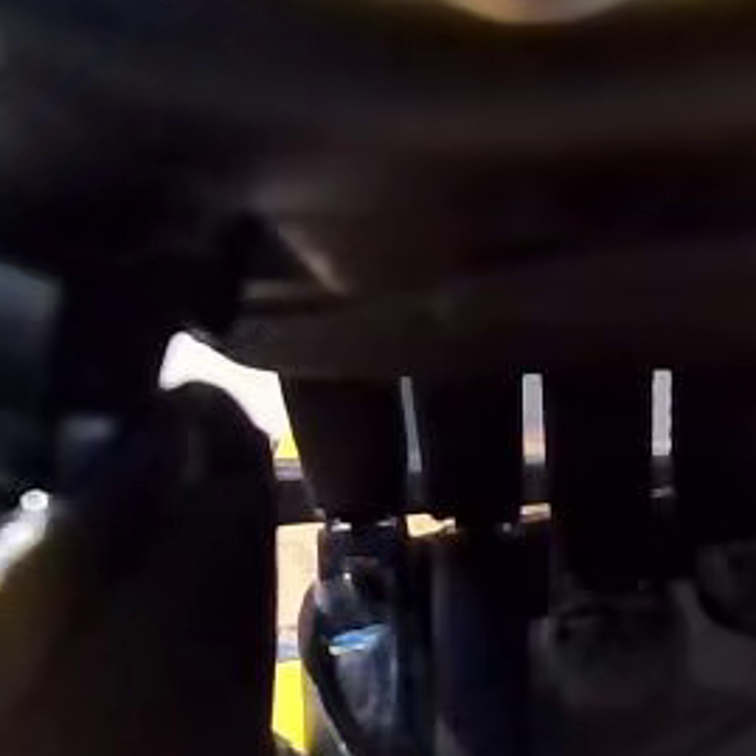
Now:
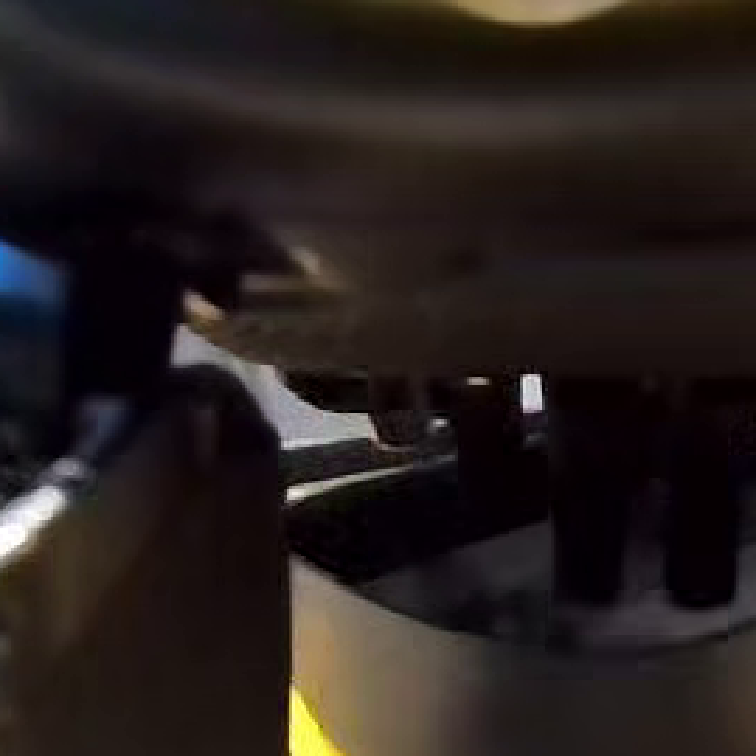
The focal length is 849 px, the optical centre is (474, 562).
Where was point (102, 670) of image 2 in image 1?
on the gripper
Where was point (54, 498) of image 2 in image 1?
moved
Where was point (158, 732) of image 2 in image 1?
on the gripper
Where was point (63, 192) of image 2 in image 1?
on the gripper
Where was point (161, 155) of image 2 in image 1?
on the gripper
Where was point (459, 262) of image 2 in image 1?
on the gripper
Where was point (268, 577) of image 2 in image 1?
on the gripper
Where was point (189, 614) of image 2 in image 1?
on the gripper
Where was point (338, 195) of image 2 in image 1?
on the gripper
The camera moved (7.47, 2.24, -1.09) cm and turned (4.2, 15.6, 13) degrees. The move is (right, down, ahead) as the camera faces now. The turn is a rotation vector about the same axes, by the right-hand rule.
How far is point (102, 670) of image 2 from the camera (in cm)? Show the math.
Same point in image 1: it moves with the camera, so can't triangulate
Estimated depth ~ 6.2 cm
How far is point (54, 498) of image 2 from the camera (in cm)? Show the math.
Same point in image 1: it moved, so can't triangulate
Estimated depth ~ 5.7 cm
